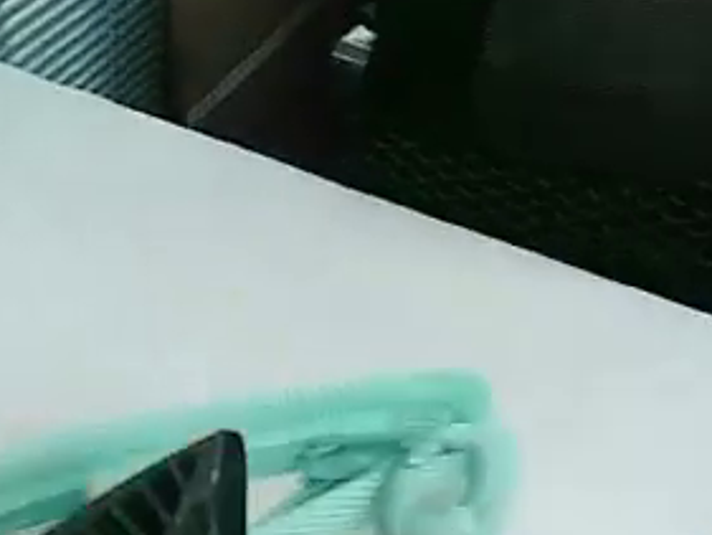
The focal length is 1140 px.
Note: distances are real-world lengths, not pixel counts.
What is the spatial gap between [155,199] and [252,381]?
11.4 cm

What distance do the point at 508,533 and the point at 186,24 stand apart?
3.789 ft

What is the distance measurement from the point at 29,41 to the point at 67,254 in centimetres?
76.0

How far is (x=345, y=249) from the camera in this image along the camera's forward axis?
1.664ft

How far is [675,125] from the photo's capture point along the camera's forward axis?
2.470 ft

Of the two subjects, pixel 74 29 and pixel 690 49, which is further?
pixel 74 29

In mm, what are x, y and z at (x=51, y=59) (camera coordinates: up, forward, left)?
(225, 1230, 329)

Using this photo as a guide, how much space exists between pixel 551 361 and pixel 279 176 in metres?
0.16

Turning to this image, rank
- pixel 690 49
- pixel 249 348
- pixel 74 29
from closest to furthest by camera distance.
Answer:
pixel 249 348 → pixel 690 49 → pixel 74 29

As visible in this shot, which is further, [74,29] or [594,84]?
[74,29]

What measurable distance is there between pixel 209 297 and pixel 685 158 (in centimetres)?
40.3

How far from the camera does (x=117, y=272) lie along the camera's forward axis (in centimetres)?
48.7

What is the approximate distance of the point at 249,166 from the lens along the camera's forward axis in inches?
21.28

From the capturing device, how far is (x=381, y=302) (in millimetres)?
487

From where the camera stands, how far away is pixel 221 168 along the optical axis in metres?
0.54

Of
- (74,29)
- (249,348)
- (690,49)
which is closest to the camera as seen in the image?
(249,348)

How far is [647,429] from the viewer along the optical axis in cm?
45.2

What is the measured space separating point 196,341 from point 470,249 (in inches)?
5.19

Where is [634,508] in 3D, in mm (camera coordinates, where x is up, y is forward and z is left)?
(-89, 427, -103)

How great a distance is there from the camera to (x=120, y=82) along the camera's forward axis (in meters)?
1.37

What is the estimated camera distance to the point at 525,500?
42.4 centimetres

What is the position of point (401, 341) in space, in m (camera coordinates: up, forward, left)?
(-0.031, 0.473, -0.019)

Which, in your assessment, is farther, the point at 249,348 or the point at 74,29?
the point at 74,29
